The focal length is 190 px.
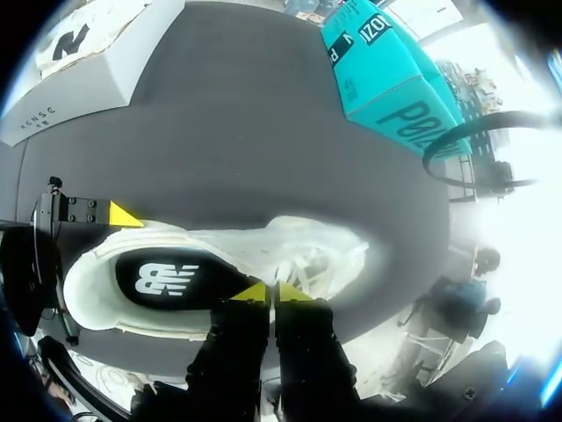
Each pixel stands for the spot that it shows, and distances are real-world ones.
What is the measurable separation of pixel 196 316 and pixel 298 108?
278mm

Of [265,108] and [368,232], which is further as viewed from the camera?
[368,232]

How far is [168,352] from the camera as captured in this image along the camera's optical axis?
0.16 m

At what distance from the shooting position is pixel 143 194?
16.2 cm

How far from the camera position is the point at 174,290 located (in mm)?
137

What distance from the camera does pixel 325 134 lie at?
0.816 feet

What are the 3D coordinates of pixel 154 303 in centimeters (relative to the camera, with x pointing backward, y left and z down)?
(-12.6, 10.8, 8.2)

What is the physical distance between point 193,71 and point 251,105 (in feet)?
0.33

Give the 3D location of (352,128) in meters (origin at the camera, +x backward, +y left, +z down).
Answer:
(-0.272, -0.131, -0.141)

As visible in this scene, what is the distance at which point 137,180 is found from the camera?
15.9 centimetres

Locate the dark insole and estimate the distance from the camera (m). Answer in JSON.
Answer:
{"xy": [171, 277], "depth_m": 0.137}

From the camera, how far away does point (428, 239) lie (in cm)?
38.2

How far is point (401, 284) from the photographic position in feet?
1.06

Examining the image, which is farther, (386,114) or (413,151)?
(413,151)

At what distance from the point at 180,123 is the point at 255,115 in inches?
3.64

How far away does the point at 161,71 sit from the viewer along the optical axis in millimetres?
161

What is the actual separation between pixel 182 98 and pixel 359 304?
407mm
